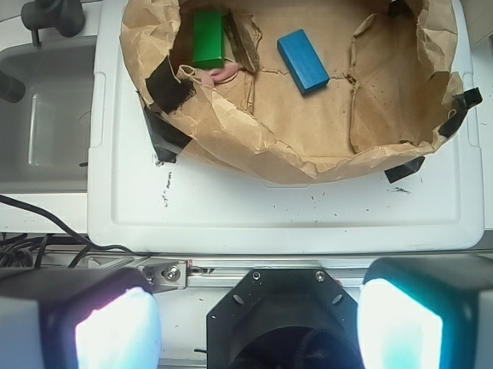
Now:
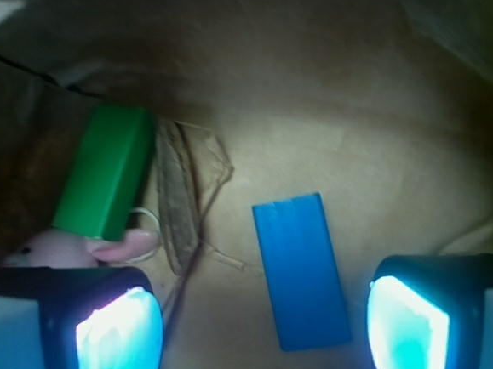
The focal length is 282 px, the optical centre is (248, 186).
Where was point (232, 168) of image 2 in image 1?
[261, 33]
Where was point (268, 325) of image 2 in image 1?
[294, 92]
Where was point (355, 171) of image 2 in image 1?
[313, 23]
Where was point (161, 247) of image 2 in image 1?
[239, 71]
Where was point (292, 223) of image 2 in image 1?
[295, 41]
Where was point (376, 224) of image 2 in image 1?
[327, 41]
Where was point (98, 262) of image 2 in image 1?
[213, 82]
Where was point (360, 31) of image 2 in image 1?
out of view
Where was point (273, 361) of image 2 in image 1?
[301, 106]
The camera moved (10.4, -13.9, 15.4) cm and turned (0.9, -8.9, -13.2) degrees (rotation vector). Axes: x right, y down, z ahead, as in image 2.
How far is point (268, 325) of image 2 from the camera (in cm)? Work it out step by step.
In image 1: (294, 92)
Lens distortion: small
Without the rotation = (294, 92) rotated by (-0.9, 8.9, 13.2) degrees = (361, 111)
Parallax in y = 111 - 325 = -214 px
Pixels from centre = 111 - 186 = -75 px
Depth = (focal length × move down - pixels from centre × move ahead) / parallax = (282 × (-13.9) - (-75) × 15.4) / (-214) = (-3919.8 - (-1155)) / (-214) = -2764.8 / (-214) = 12.9 cm
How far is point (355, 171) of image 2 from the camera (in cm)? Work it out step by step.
In image 1: (313, 23)
Lens distortion: too large to triangulate
Depth ≈ 12.7 cm
